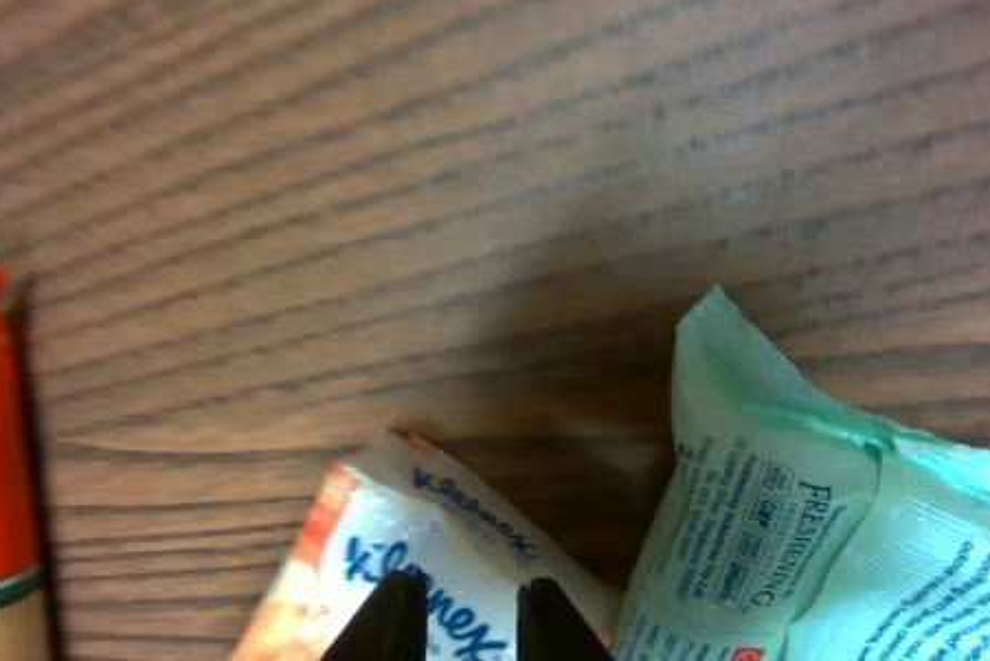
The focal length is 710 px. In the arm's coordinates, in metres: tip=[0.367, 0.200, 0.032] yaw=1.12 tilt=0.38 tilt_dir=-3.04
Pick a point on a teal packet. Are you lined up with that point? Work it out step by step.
Teal packet: pixel (901, 594)
Spot straight below the gripper: (491, 567)
Error right in the image ≈ 0.057 m
Error up in the image ≈ 0.002 m
Image right, in the arm's axes = (cos(yaw), sin(yaw)) = (cos(1.12), sin(1.12)) = (0.436, 0.900)
Image up, in the arm's axes = (-sin(yaw), cos(yaw)) = (-0.900, 0.436)
Move = error right · image right + error up · image up = 0.057 · (0.436, 0.900) + 0.002 · (-0.900, 0.436) = (0.023, 0.052) m
New position = tip + move = (0.367, 0.200) + (0.023, 0.052) = (0.390, 0.252) m
Length of the move = √(0.023² + 0.052²) = 0.057 m
Lined up (within 0.02 m)? 0.057 ≥ 0.02, so no
